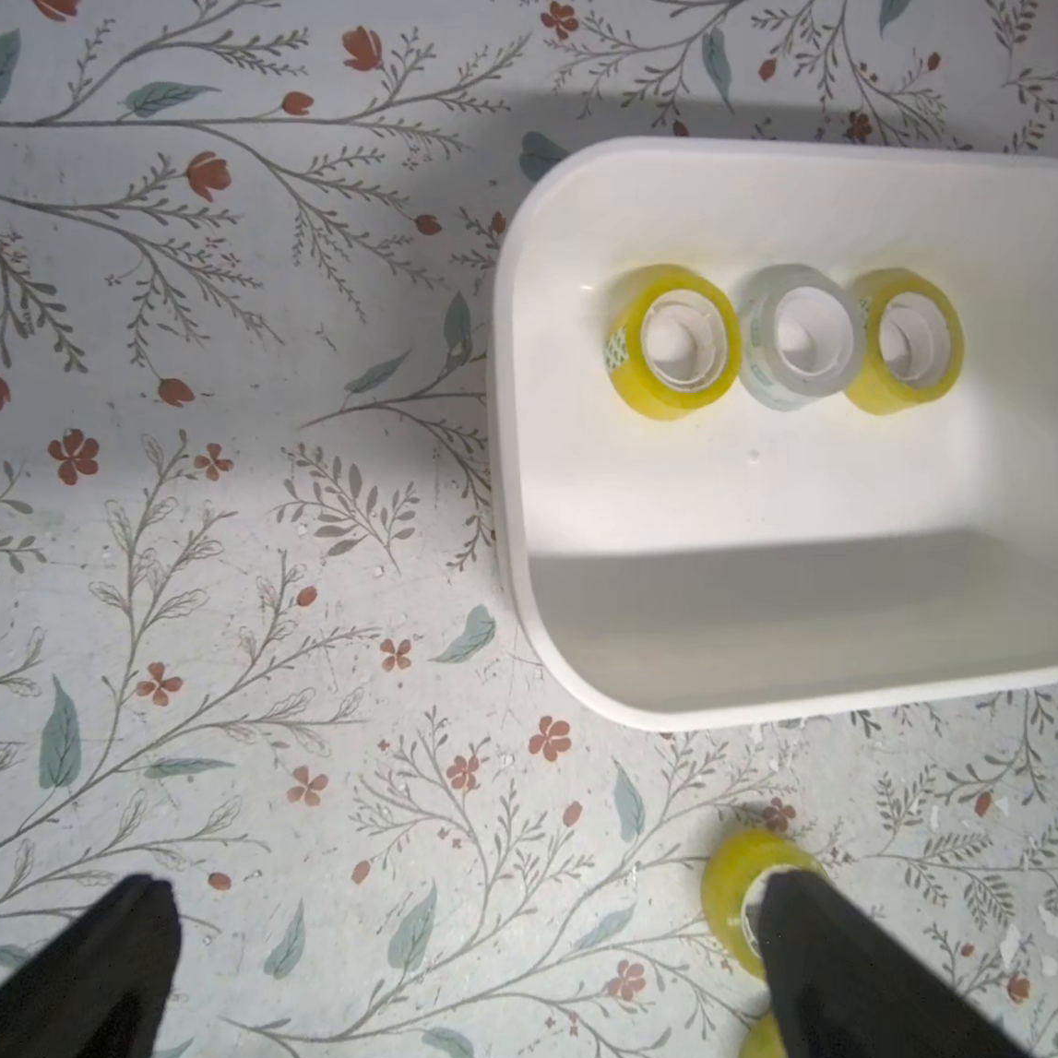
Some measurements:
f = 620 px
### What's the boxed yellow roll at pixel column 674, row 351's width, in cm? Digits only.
4.9

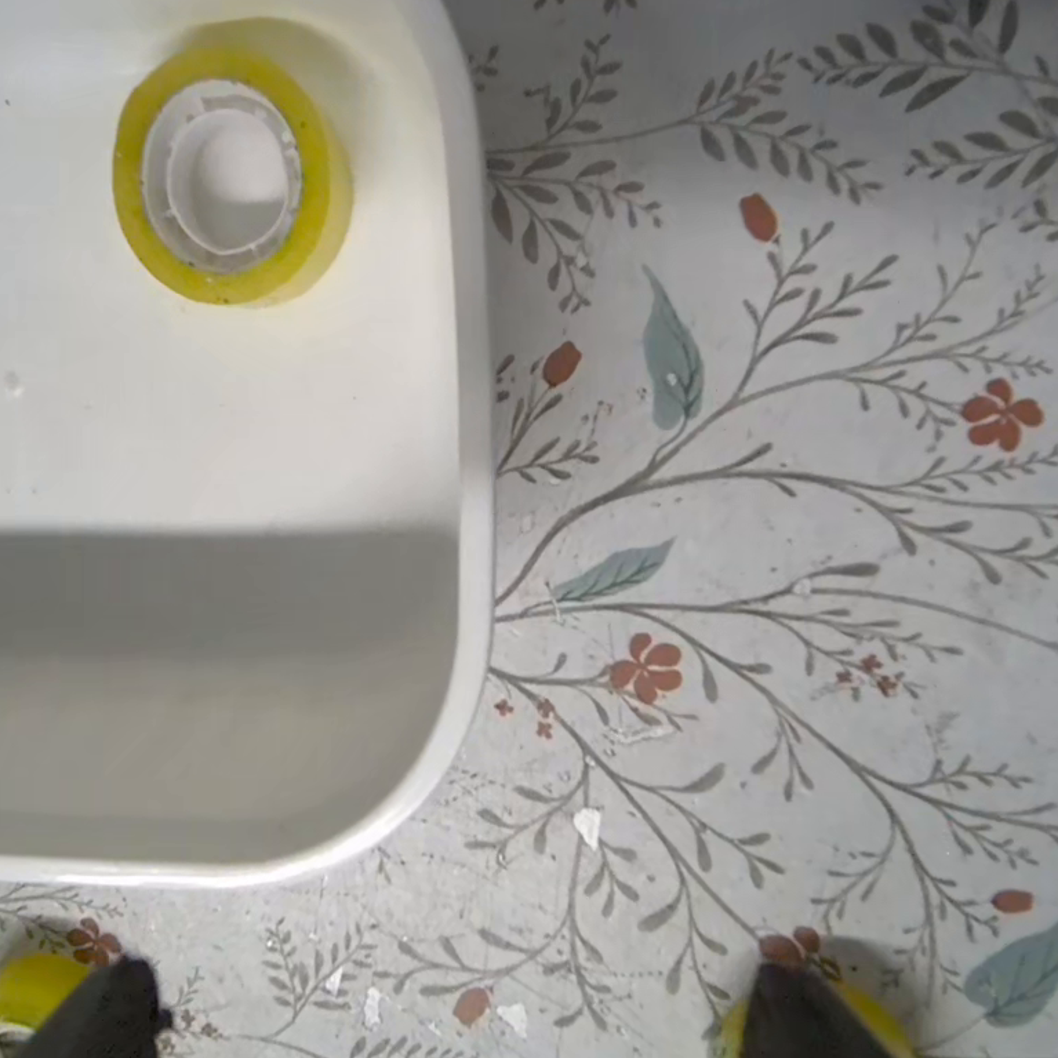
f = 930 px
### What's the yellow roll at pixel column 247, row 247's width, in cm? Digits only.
5.0

